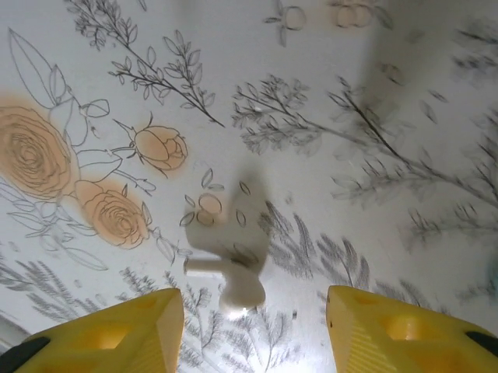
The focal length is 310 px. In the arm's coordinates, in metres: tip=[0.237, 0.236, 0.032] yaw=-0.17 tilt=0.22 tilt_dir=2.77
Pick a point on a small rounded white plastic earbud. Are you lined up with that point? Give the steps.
Small rounded white plastic earbud: pixel (243, 287)
Spot straight below the gripper: (266, 259)
Gap right in the image ≈ -0.008 m
Gap up in the image ≈ -0.008 m
Image right, in the arm's axes = (cos(yaw), sin(yaw)) = (cos(-0.17), sin(-0.17)) = (0.986, -0.169)
Image up, in the arm's axes = (-sin(yaw), cos(yaw)) = (0.169, 0.986)
Move = gap right * image right + gap up * image up = -0.008 * (0.986, -0.169) + (-0.008) * (0.169, 0.986) = (-0.009, -0.007) m
New position = tip + move = (0.237, 0.236) + (-0.009, -0.007) = (0.228, 0.229) m
Length of the move = sqrt((-0.009)^2 + (-0.007)^2) = 0.011 m
Lined up (within 0.02 m)? 0.011 < 0.02, so yes
